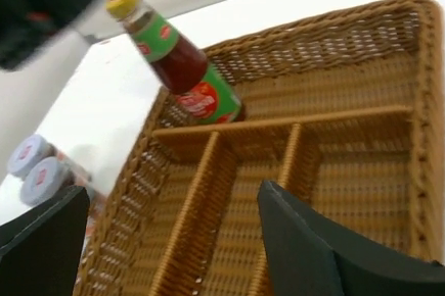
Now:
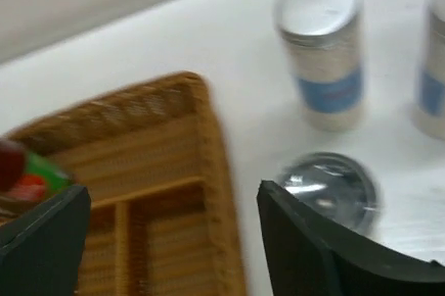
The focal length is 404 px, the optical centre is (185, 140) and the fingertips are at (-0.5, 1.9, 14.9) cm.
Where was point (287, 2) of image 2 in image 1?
out of view
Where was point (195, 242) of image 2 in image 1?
[379, 196]
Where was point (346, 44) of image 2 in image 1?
out of view
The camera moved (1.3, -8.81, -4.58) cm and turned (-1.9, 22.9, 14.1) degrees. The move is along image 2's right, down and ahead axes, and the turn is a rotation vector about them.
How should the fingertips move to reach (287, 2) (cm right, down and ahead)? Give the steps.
Match in image 1: out of view, so can't triangulate
Estimated depth ≈ 29.8 cm
Right of the camera = (x − centre x) × depth / focal length = (287 − 185) × 29.8 / 404 = 7.5 cm
Down from the camera = (y − centre y) × depth / focal length = (2 − 140) × 29.8 / 404 = -10.2 cm
From the fingertips = (right, down, depth) − fingertips = (7.5, -10.2, 29.8) − (-0.5, 1.9, 14.9) = (8.0, -12.1, 14.9) cm
Is that point where the fingertips would close? no
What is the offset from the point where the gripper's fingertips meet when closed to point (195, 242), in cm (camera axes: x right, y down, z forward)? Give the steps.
Match in image 1: (379, 196)
Lens distortion: small
With the camera's turn undone = (379, 196) rotated by (1.9, -22.9, -14.1) degrees = (211, 152)
Disparity in y = 152 − 242 = -90 px
Pixels from centre = 152 − 140 = 12 px
Depth = (focal length × move down − pixels from centre × move ahead) / disparity = (404 × (-8.81) − 12 × (-4.58)) / (-90) = (-3559.24 − (-54.96)) / (-90) = -3504.28 / (-90) = 38.9 cm
Right of the camera = (x − centre x) × depth / focal length = (195 − 185) × 38.9 / 404 = 1.0 cm
Down from the camera = (y − centre y) × depth / focal length = (242 − 140) × 38.9 / 404 = 9.8 cm
From the fingertips = (right, down, depth) − fingertips = (1.0, 9.8, 38.9) − (-0.5, 1.9, 14.9) = (1.5, 7.9, 24.0) cm
Is that point where the fingertips would close? no
